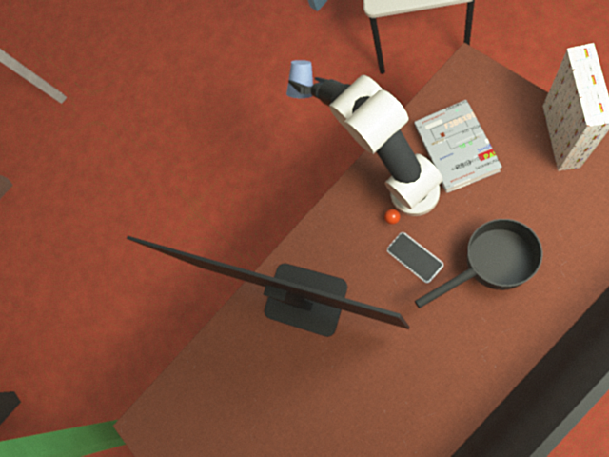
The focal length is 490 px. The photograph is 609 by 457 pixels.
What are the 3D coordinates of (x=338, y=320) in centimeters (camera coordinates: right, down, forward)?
(9.4, 25.6, 138.4)

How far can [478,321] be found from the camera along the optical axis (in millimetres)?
1304

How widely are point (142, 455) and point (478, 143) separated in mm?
1317

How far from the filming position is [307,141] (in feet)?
7.997

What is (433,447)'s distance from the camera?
125.5cm

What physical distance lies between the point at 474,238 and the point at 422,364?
35.8 cm

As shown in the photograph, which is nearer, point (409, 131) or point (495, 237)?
point (495, 237)

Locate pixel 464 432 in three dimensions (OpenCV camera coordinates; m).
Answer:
(0.399, 0.508, 1.247)

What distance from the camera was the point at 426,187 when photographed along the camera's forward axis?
1290 mm

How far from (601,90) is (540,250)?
0.381m

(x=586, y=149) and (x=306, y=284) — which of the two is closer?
(x=586, y=149)

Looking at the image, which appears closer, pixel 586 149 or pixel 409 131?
pixel 586 149

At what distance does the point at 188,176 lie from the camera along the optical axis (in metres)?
2.557

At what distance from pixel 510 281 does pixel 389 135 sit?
510 mm

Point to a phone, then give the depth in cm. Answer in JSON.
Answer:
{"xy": [415, 257], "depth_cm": 137.5}

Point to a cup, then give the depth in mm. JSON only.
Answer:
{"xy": [300, 76], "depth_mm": 1442}

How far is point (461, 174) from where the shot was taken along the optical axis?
1375mm

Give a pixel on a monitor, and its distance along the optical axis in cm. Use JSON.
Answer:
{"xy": [288, 314], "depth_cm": 142.0}

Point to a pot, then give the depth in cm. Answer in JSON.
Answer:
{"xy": [497, 258], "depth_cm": 132.7}

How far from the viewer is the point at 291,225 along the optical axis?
7.706 ft

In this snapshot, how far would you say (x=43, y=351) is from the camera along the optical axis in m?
2.513
